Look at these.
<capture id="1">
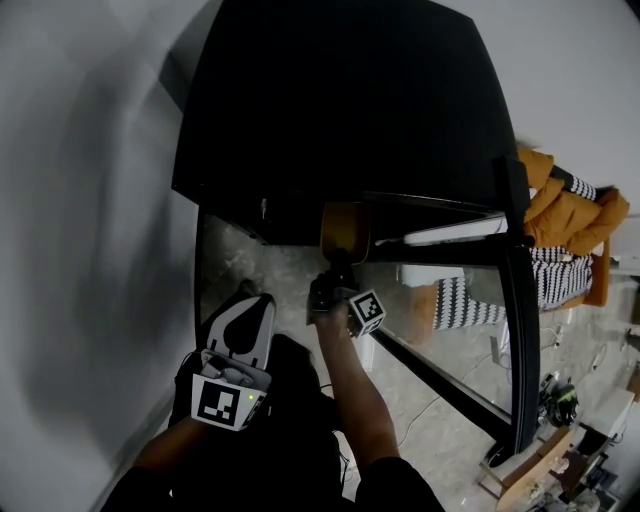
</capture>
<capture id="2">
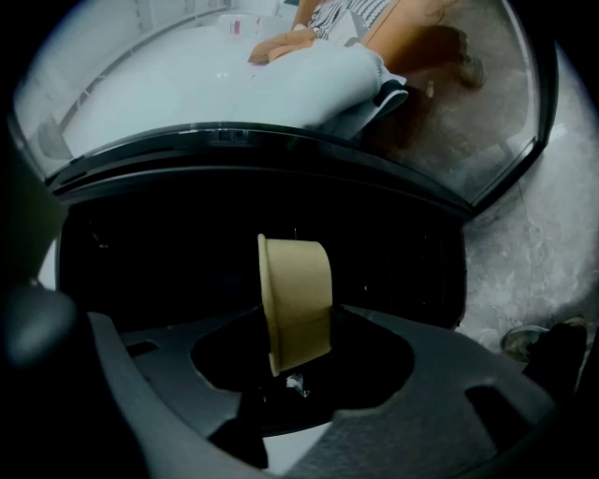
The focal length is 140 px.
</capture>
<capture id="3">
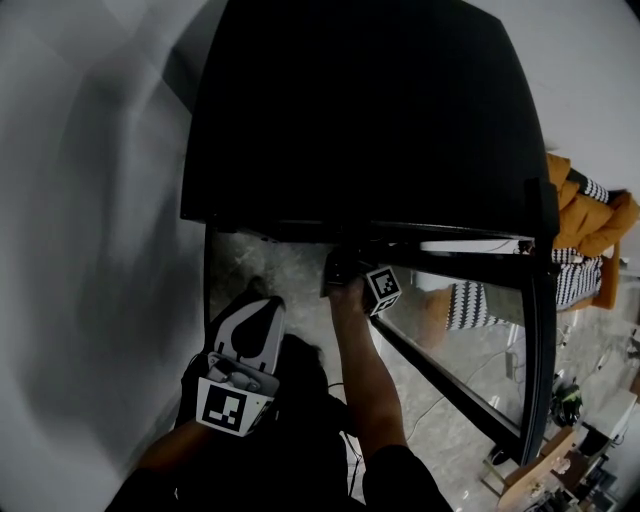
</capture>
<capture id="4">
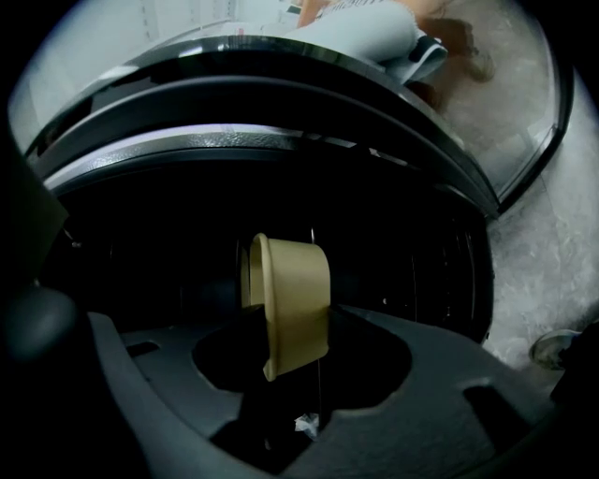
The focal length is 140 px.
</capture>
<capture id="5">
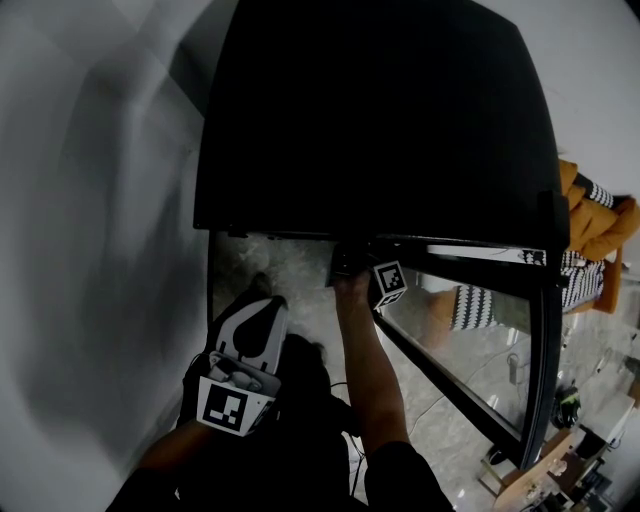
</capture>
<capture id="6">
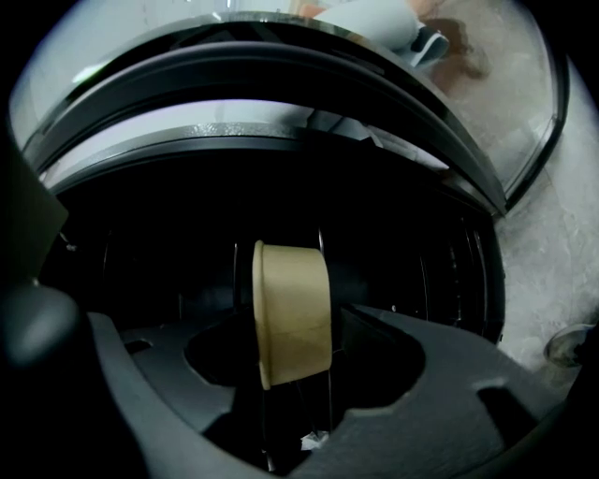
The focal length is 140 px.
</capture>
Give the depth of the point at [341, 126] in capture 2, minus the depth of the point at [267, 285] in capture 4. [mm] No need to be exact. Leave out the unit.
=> 60
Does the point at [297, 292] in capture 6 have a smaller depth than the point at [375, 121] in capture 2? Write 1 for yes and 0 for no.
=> 1
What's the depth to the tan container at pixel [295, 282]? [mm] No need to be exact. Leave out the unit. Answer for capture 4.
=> 89
